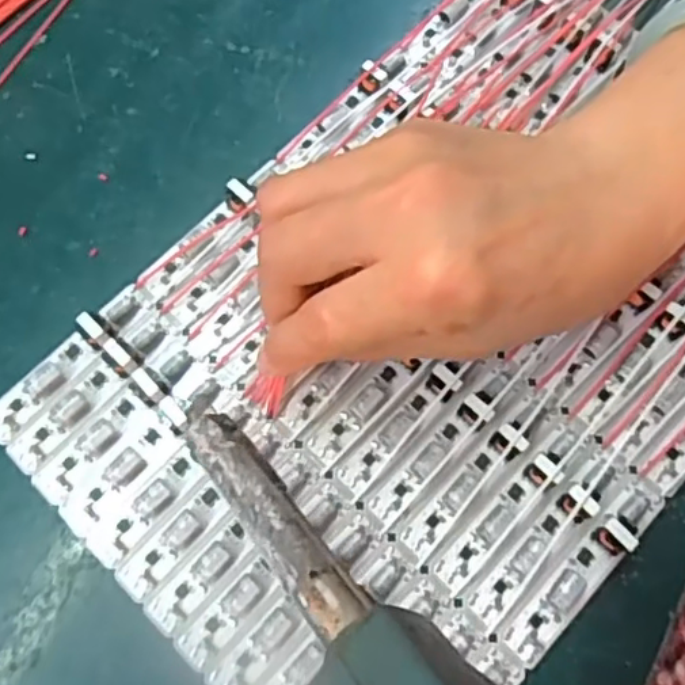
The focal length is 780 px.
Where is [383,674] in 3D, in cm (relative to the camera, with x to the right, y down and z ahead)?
(0.8, 6.3, 15.3)

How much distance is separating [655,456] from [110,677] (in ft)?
0.653

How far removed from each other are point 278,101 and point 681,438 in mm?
204

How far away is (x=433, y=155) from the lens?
219 millimetres

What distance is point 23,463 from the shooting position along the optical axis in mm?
276

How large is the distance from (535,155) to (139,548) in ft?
0.602

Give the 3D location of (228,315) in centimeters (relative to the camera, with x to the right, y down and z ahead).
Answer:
(-4.3, -1.1, 29.3)

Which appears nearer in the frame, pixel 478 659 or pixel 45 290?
pixel 478 659

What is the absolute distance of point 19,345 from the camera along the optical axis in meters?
0.289

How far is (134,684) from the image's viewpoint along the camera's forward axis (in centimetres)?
25.9

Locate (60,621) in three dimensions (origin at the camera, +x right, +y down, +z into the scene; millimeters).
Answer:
(-94, 92, 262)

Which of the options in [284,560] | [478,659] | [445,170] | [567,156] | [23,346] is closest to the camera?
[284,560]

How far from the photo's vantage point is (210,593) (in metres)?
0.267

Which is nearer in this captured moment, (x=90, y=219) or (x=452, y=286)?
(x=452, y=286)

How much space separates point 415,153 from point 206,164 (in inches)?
4.75

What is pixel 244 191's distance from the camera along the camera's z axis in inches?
11.54

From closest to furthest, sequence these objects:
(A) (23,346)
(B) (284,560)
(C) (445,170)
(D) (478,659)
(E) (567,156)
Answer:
(B) (284,560) → (C) (445,170) → (E) (567,156) → (D) (478,659) → (A) (23,346)

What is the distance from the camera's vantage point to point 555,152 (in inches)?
9.33

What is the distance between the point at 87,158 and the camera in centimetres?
30.9

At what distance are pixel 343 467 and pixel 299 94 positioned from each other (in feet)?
0.516

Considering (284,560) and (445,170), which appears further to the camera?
(445,170)

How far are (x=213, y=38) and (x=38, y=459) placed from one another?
187mm

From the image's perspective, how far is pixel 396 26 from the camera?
337 millimetres
